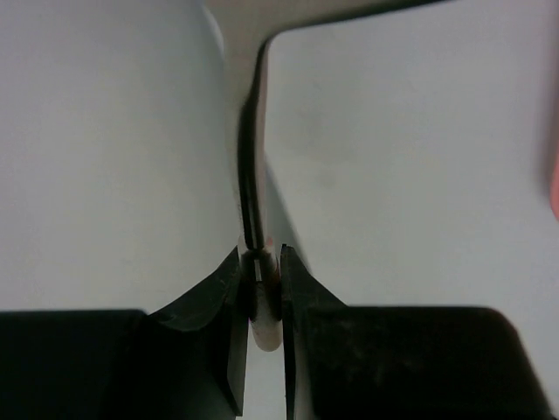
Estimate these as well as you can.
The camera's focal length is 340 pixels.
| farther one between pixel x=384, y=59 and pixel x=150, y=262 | Pixel x=150, y=262. |
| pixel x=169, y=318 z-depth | 73 mm. |
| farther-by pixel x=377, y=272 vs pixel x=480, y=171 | 121 mm. |
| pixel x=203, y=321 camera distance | 69 mm. |
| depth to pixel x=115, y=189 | 282 mm. |
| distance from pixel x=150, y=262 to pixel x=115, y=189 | 78 mm. |
